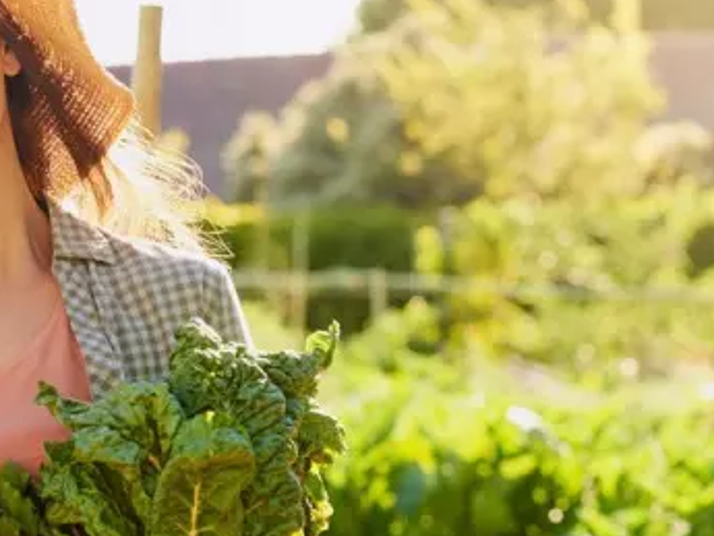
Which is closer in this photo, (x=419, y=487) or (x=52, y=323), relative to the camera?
(x=52, y=323)

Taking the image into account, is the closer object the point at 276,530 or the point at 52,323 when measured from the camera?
the point at 276,530

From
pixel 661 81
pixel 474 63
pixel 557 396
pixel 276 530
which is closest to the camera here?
pixel 276 530

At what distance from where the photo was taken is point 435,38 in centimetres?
2110

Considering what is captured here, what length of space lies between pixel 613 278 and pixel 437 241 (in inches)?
68.1

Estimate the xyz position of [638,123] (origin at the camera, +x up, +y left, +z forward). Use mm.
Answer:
(1444, -2795, 20780)

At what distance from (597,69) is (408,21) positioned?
140 inches

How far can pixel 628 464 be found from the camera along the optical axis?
5600mm

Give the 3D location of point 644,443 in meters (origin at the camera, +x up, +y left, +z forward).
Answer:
(-0.54, -0.88, 6.38)

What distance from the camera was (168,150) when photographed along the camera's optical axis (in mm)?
2928

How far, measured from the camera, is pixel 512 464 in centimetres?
544

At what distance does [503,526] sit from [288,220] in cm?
1392

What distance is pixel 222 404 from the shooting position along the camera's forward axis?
6.79ft

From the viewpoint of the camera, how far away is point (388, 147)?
72.3 feet

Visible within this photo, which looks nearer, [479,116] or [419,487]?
[419,487]

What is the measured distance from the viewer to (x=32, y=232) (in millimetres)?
2643

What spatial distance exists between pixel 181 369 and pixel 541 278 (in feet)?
40.6

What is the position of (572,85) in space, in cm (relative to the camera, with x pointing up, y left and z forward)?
(174, -205, 1986)

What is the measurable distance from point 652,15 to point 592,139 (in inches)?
745

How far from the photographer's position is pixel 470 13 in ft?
70.4

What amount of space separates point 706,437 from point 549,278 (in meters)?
7.85

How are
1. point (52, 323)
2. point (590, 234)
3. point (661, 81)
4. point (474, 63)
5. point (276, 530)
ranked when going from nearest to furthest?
point (276, 530) → point (52, 323) → point (590, 234) → point (474, 63) → point (661, 81)

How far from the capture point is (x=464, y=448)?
18.0 ft
